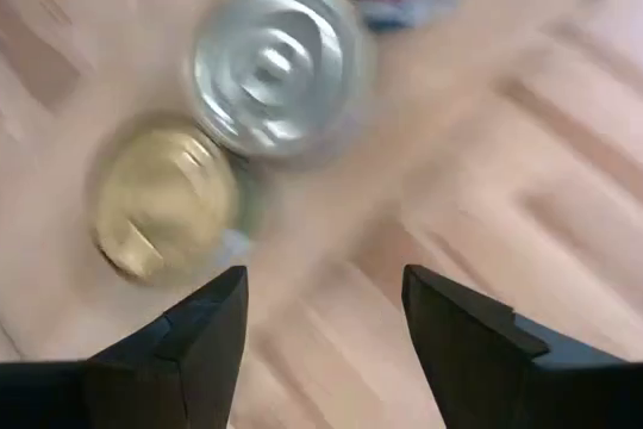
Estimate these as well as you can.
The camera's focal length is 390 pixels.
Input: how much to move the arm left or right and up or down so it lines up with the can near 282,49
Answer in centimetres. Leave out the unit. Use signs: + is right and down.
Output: -1.5, -6.5
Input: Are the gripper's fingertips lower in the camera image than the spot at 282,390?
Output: no
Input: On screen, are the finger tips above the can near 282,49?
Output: no
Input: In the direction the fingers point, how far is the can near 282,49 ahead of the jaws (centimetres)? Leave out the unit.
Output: 9.3
